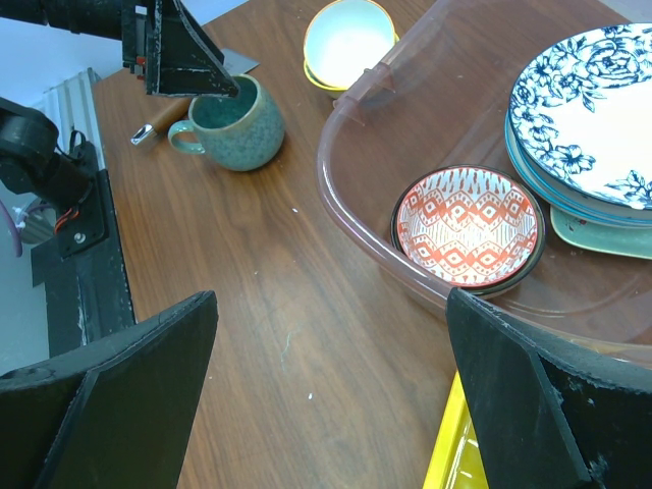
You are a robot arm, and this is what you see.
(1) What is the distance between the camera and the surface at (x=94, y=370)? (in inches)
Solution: Estimated at 3.0 inches.
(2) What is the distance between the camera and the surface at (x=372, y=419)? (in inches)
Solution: Estimated at 14.3 inches.
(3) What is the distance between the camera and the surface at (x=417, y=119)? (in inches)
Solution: Estimated at 19.6 inches.
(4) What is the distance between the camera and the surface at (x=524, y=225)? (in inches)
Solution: Estimated at 13.7 inches.
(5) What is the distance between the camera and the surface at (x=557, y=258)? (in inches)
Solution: Estimated at 15.1 inches.
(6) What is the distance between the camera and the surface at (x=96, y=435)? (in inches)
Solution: Estimated at 2.9 inches.
